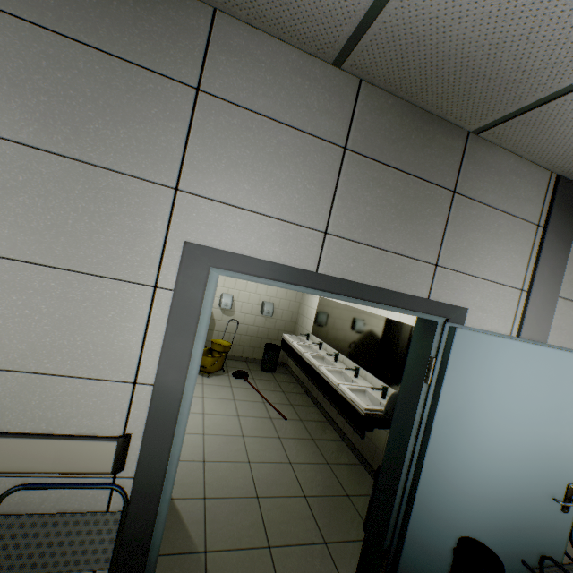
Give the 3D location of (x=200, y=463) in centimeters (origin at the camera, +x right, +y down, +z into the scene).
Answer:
(-91, 188, 305)

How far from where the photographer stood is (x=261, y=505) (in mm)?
2678

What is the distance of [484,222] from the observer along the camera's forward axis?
1963 millimetres

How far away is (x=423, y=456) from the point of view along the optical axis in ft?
6.21

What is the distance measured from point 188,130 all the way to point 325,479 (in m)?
3.59

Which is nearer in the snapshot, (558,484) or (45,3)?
(45,3)

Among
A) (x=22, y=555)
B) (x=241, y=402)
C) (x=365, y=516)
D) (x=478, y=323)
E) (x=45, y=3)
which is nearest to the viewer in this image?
(x=45, y=3)

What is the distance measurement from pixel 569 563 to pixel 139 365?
347 cm

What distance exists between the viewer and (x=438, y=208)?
1842 millimetres

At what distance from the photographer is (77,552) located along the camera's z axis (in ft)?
4.36

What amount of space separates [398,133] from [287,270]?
1069 mm

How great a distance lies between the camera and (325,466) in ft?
11.4

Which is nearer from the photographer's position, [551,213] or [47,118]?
[47,118]

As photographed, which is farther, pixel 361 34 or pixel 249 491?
pixel 249 491

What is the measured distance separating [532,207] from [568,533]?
2493 millimetres

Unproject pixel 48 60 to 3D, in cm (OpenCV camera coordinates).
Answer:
(-100, -95, 121)

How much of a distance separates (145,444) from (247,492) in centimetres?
184

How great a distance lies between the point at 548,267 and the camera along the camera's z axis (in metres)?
2.14

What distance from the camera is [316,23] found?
1.31 meters

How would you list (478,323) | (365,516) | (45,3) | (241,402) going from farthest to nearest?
(241,402)
(365,516)
(478,323)
(45,3)

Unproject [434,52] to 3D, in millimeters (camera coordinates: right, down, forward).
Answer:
(684, -1081, 1323)

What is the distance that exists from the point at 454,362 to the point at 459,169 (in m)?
1.25

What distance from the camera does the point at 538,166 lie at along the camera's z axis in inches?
80.9
